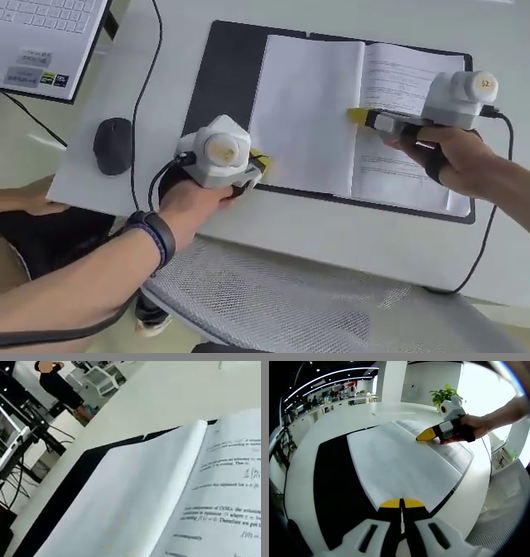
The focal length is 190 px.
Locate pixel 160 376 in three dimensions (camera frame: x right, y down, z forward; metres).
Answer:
(0.082, -0.209, 0.455)

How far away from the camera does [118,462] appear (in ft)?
0.859

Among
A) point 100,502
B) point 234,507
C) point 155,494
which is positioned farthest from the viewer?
point 100,502

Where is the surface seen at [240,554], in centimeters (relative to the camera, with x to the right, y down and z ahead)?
(5.9, 4.6, 7.7)

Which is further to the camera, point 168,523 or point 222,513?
point 168,523

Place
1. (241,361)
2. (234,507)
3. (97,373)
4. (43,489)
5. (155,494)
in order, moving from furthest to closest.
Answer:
(97,373) > (43,489) > (241,361) > (155,494) > (234,507)

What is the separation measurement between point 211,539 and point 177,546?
2.3 cm

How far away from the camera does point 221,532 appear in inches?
3.70

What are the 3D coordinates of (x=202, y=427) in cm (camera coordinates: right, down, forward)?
(7.0, -3.1, 17.5)

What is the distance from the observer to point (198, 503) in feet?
0.392

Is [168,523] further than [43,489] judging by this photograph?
No

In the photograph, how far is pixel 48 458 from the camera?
1.941m

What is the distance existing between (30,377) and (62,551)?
15.138ft

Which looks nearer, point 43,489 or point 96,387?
point 43,489

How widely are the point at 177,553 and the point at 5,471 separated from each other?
51.9 centimetres

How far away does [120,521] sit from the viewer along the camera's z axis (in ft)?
0.538

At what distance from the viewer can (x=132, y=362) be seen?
96.81 inches

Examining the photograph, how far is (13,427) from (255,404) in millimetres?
515

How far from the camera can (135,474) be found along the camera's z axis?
206 millimetres

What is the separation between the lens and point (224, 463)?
127 millimetres

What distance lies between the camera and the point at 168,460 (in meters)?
0.180

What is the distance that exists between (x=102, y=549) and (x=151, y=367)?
0.637 metres

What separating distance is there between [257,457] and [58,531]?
0.240m
